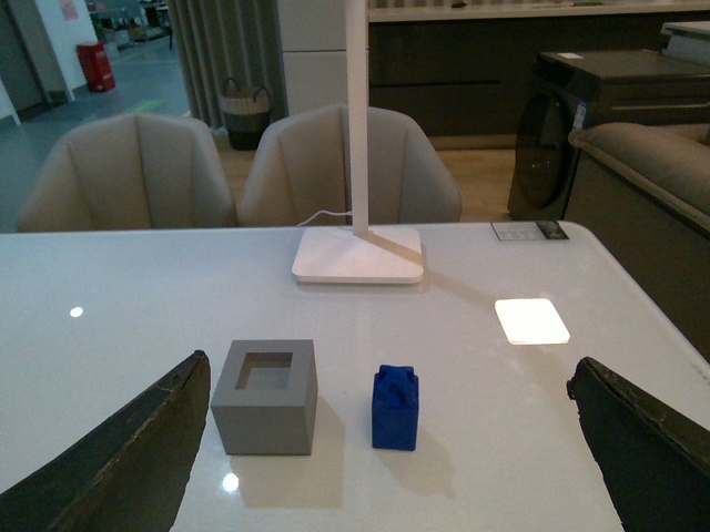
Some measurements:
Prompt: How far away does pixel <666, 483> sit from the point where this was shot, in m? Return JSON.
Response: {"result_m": 0.074}

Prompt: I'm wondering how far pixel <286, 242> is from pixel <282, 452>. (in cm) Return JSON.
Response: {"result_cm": 48.1}

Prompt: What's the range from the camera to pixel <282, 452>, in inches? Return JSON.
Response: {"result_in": 17.2}

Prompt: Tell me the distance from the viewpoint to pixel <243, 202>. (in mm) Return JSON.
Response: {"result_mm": 908}

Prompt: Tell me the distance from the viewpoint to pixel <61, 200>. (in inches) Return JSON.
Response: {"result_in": 36.3}

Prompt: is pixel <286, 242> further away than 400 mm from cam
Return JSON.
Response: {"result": true}

